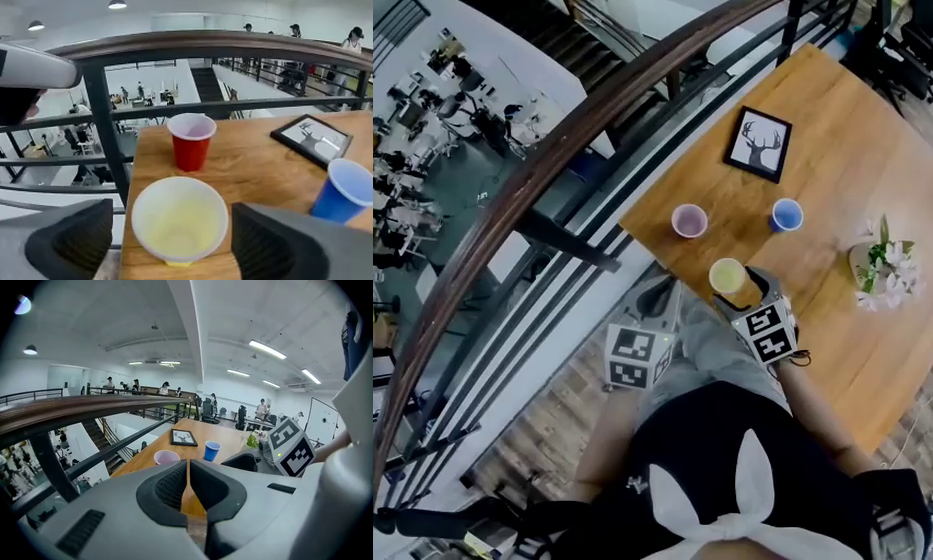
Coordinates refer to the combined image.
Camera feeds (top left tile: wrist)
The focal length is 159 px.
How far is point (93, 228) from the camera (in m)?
0.064
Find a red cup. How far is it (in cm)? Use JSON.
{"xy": [190, 141], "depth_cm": 21.7}
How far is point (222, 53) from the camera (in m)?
0.431
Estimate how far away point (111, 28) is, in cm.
473.7
